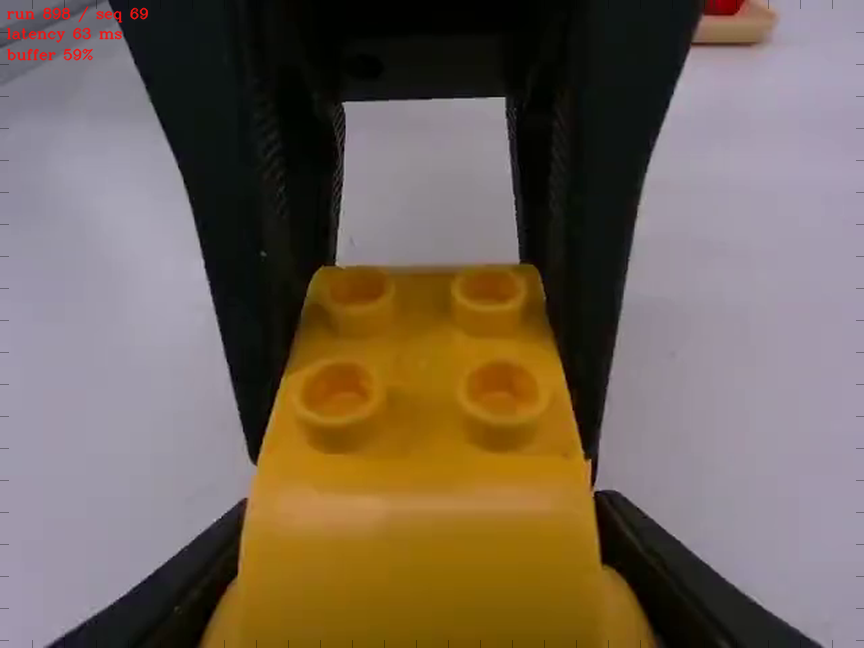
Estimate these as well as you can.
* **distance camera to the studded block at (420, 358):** 66 mm.
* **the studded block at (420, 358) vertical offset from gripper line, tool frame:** Up: 41 mm.
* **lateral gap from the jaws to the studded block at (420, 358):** Left: 2 mm.
